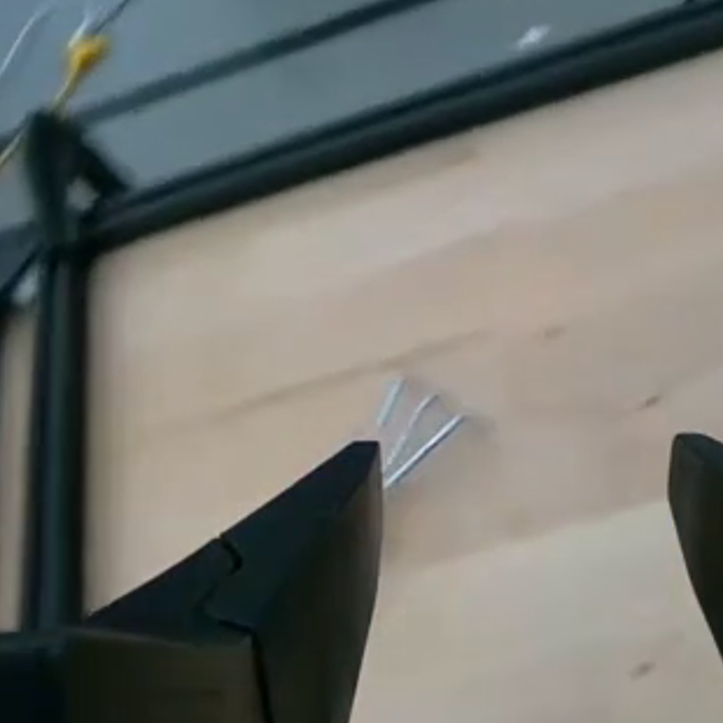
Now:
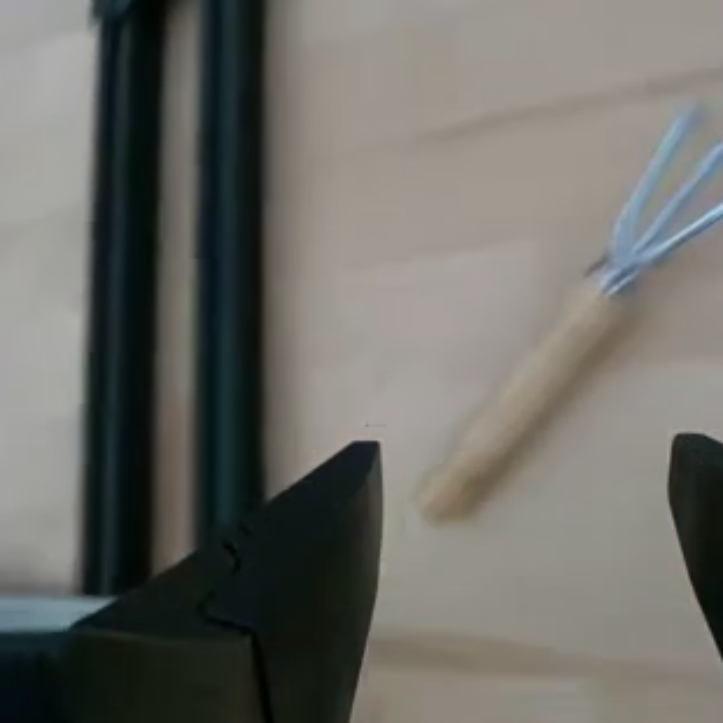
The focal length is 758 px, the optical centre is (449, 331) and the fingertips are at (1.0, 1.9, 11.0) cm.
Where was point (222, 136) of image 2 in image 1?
[50, 428]
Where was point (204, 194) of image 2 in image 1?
[32, 480]
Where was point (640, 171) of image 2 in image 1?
[371, 425]
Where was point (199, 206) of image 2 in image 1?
[28, 488]
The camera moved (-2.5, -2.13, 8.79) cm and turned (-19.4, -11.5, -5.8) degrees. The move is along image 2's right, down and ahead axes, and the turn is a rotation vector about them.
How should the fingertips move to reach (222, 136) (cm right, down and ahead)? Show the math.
Match in image 1: (50, 428)
Lens distortion: small
Corrected for the turn = (50, 428) rotated by (19.4, 11.5, 5.8) degrees = (228, 139)
Parallax in x = 228 - 222 = 6 px, too small to triangulate
Depth by eye ~ 30.3 cm
Right of the camera = (x - centre x) * depth / focal length = (222 - 449) * 30.3 / 758 = -9.1 cm
Down from the camera = (y - centre y) * depth / focal length = (136 - 331) * 30.3 / 758 = -7.8 cm
From the fingertips = (right, down, depth) - fingertips = (-9.1, -7.8, 30.3) - (1.0, 1.9, 11.0) = (-10.1, -9.7, 19.3) cm
Between the fingers? no
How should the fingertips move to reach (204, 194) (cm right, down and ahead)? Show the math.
Match in image 1: (32, 480)
Lens distortion: small, but there's too little parallax to triangulate reliably
Depth by eye ~ 30.1 cm
Right of the camera = (x - centre x) * depth / focal length = (204 - 449) * 30.1 / 758 = -9.7 cm
Down from the camera = (y - centre y) * depth / focal length = (194 - 331) * 30.1 / 758 = -5.4 cm
From the fingertips = (right, down, depth) - fingertips = (-9.7, -5.4, 30.1) - (1.0, 1.9, 11.0) = (-10.7, -7.3, 19.1) cm
Between the fingers? no
